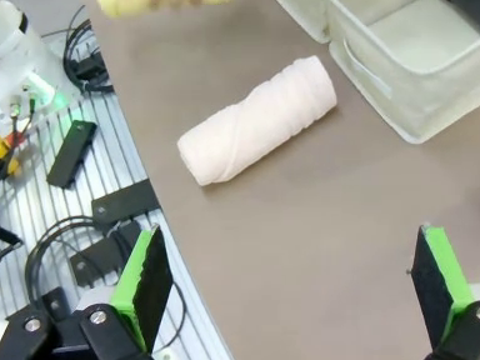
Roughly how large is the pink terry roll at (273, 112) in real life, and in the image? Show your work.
Real size ≈ 21.2 cm
Opposite edges: (189, 168), (328, 76)
Apparent size = √((328 - 189)² + (168 - 76)²) = 167 px
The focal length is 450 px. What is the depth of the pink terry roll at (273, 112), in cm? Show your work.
Depth = focal length · real size / apparent size = 450 · 21.2 / 167 = 57.1 cm
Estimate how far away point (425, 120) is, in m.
0.541
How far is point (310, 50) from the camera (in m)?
0.705
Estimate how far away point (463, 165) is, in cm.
55.2
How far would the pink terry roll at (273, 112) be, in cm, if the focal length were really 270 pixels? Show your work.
Depth = focal length · real size / apparent size = 270 · 21.2 / 167 = 34.3 cm
